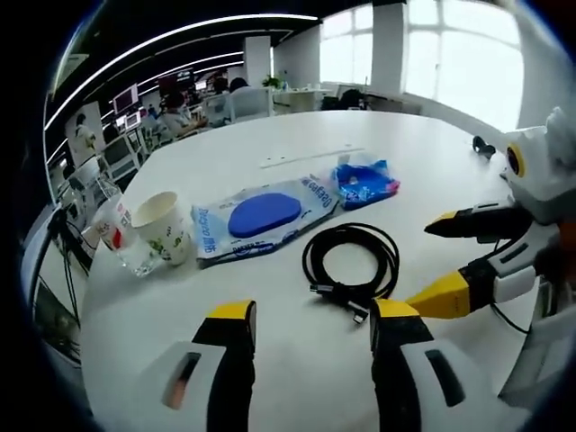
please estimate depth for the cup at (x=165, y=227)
6.9 in.

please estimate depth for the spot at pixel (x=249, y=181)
14.4 in.

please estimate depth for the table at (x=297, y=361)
5.5 in.

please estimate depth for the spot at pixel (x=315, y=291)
6.9 in.

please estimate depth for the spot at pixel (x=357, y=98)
83.3 in.

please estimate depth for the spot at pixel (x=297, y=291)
7.7 in.

